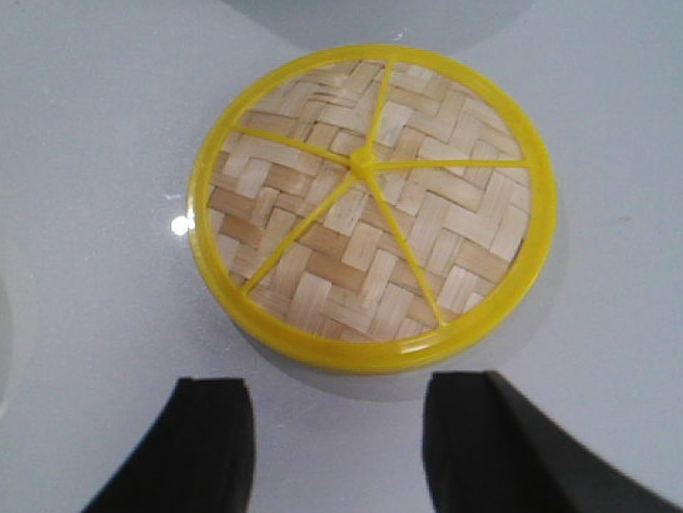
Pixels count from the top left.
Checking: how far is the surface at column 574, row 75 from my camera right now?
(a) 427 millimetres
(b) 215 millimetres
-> (a)
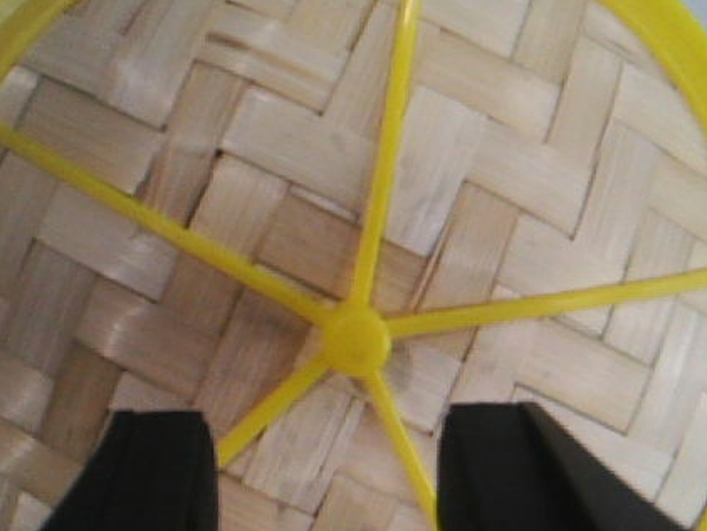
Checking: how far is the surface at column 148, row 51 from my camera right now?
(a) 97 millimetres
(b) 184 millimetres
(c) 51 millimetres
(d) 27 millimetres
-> (b)
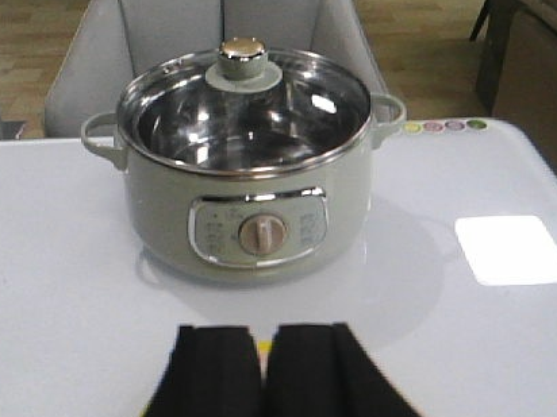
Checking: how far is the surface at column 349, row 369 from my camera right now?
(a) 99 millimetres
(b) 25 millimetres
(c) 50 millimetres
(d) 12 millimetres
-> (a)
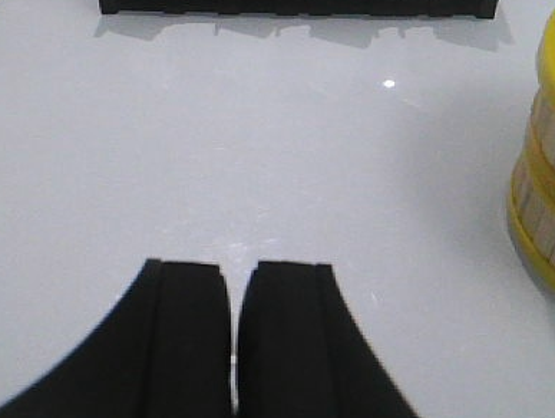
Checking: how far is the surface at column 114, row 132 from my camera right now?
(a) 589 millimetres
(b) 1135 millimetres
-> (a)
